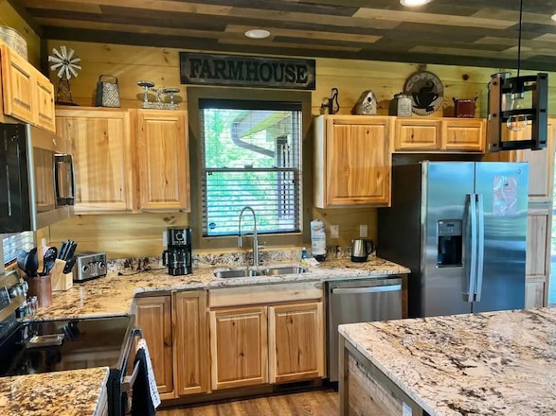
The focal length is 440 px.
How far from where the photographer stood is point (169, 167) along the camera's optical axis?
3178 mm

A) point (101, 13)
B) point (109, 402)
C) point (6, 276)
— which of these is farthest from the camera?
point (101, 13)

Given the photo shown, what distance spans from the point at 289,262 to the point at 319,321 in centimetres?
62

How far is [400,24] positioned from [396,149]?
0.96 meters

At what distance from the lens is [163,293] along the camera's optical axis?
2.96 meters

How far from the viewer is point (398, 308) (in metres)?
3.35

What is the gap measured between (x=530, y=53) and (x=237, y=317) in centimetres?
340

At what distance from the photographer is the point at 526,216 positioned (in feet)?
11.1

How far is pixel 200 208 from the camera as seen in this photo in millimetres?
3563

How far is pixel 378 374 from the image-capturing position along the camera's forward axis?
1650 mm

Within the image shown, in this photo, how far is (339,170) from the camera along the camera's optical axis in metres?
3.49

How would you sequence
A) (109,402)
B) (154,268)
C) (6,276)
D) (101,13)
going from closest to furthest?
1. (109,402)
2. (6,276)
3. (101,13)
4. (154,268)

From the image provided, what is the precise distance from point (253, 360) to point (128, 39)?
255 centimetres

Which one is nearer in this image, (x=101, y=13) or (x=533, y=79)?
(x=533, y=79)

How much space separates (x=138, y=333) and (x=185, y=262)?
108 cm

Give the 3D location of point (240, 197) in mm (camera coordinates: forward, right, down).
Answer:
(3681, -317, -90)

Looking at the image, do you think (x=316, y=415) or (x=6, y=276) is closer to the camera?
(x=6, y=276)

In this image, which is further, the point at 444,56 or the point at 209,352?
the point at 444,56

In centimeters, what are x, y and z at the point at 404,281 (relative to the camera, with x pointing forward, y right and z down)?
(336, 98, 57)

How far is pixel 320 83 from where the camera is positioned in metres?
3.73

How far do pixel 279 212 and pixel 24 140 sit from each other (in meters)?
2.37

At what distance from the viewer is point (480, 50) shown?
3.76 m

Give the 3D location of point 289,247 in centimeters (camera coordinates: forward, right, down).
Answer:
(375, 10, 34)
